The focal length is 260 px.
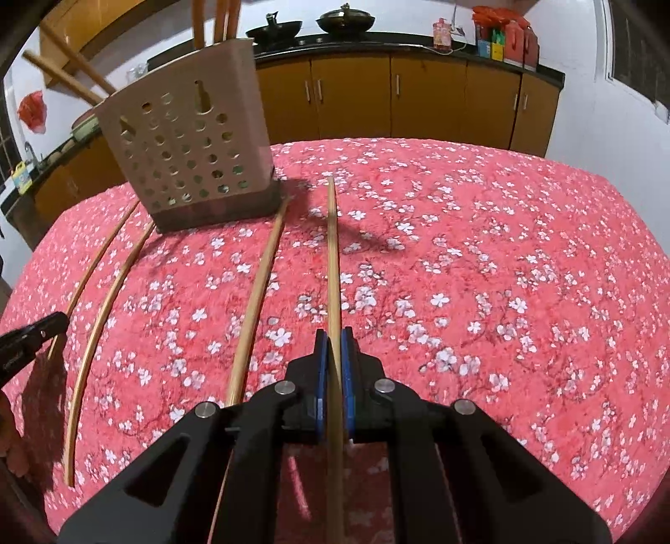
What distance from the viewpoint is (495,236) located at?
174 millimetres

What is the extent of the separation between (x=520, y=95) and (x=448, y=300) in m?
1.651

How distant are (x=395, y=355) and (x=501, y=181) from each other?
23.3 centimetres

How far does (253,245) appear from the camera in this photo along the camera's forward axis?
0.184 m

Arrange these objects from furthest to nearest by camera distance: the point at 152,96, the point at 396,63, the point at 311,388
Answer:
1. the point at 396,63
2. the point at 152,96
3. the point at 311,388

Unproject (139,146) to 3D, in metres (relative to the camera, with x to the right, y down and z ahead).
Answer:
(-0.151, -0.097, 0.140)

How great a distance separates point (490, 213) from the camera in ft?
0.633

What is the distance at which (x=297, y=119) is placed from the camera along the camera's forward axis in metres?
1.134

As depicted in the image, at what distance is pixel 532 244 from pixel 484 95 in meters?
1.407

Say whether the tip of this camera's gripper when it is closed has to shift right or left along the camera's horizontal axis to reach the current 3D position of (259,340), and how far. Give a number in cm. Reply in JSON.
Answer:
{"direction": "left", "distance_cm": 4.2}

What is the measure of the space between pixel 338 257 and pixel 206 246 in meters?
0.108

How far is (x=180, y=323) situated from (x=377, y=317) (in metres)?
0.123

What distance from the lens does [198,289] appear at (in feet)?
0.524

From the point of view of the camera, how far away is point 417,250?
0.169 meters

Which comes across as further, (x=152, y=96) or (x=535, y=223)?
(x=535, y=223)

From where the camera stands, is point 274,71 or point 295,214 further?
point 274,71

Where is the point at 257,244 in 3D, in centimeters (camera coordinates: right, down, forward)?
(-5.7, -2.0, 18.4)

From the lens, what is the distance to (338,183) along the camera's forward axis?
231 mm

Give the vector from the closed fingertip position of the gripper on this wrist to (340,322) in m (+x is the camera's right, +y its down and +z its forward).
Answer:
(0.002, -0.009, 0.008)

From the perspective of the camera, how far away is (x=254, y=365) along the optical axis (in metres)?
0.125

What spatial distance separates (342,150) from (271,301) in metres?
0.209

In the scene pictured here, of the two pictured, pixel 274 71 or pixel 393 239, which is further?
pixel 274 71

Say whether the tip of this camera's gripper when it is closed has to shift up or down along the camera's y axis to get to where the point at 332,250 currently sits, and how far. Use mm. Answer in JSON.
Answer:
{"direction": "up", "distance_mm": 51}

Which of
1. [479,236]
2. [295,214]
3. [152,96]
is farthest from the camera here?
[295,214]

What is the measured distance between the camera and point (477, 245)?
168mm

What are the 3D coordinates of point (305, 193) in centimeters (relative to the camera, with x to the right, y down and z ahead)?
(-2.6, -7.1, 22.4)

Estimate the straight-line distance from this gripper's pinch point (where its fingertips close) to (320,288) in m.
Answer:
0.038
